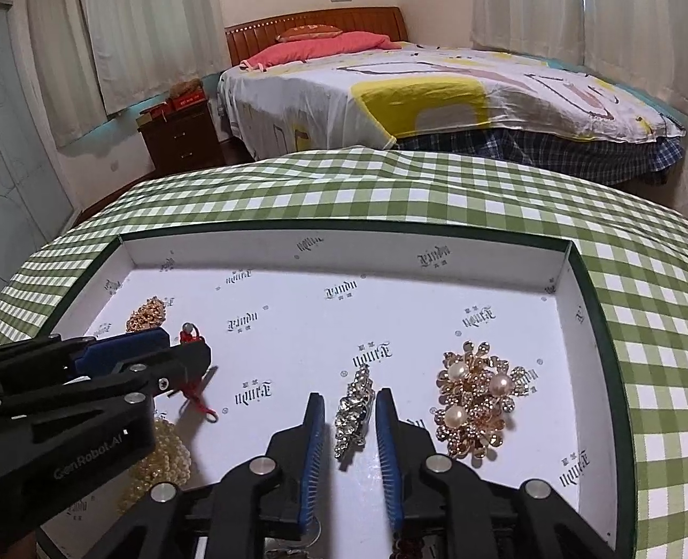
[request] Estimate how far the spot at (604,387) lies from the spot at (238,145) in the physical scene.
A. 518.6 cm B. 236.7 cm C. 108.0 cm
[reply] B
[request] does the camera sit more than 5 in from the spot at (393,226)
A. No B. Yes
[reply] B
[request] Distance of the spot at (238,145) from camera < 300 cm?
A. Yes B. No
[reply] A
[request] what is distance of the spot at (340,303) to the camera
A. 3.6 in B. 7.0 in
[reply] B
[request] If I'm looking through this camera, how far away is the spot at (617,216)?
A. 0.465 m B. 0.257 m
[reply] B
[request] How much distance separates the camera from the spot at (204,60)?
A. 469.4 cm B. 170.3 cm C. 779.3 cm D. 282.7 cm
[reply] B
